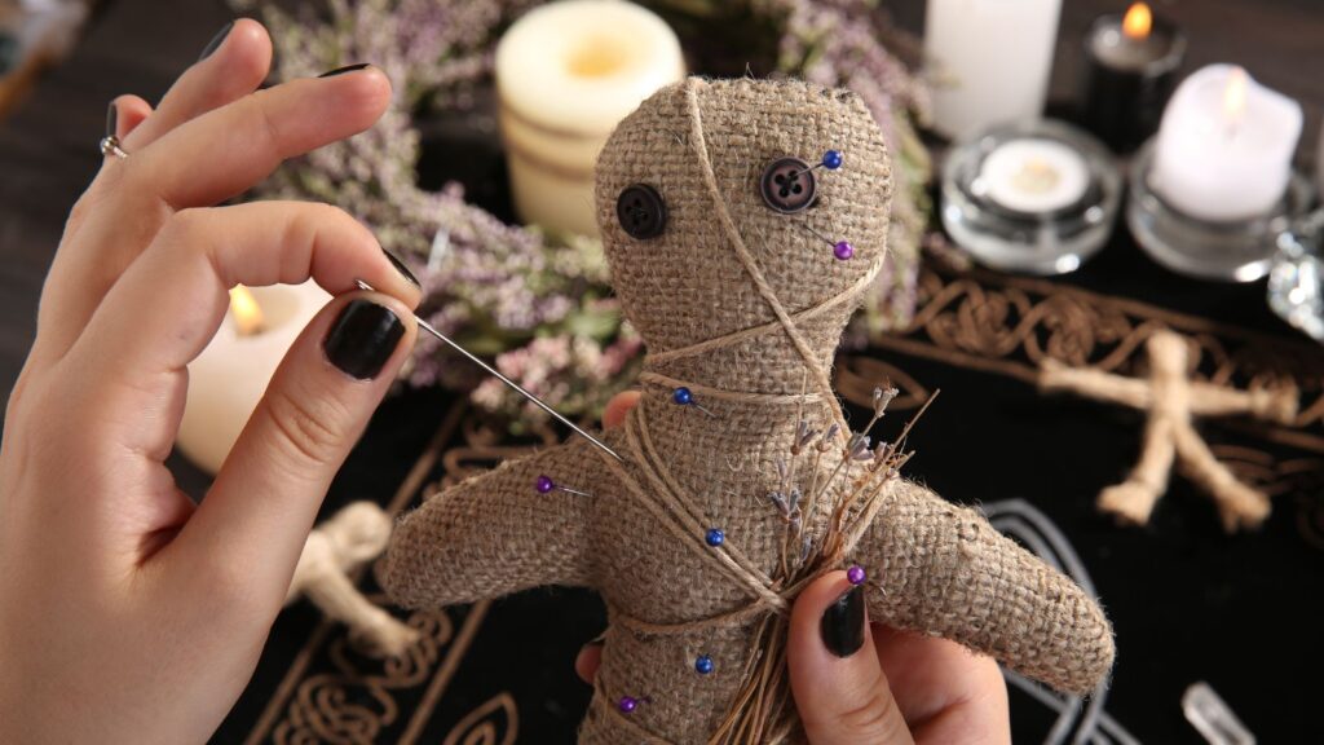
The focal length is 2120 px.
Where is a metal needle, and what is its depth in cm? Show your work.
Pixel: (503, 378)
Edges: (354, 280), (622, 461)
Apparent span = √((622 − 354)² + (461 − 280)²) = 323 px
Actual span ≈ 8.3 cm
Depth = focal length × actual span / apparent span = 2120 × 8.3 / 323 = 54.5 cm
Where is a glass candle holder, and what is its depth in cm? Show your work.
Pixel: (1209, 234)
Edges: (1126, 217), (1278, 241)
Apparent span = √((1278 − 1126)² + (241 − 217)²) = 154 px
Actual span ≈ 5.8 cm
Depth = focal length × actual span / apparent span = 2120 × 5.8 / 154 = 79.8 cm
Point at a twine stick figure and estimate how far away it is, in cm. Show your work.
Pixel: (1174, 430)
Edges: (1045, 361), (1267, 496)
Apparent span = √((1267 − 1045)² + (496 − 361)²) = 260 px
Actual span ≈ 9.1 cm
Depth = focal length × actual span / apparent span = 2120 × 9.1 / 260 = 74.2 cm
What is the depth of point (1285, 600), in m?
0.707
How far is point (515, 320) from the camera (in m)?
0.743
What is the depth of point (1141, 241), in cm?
80.4
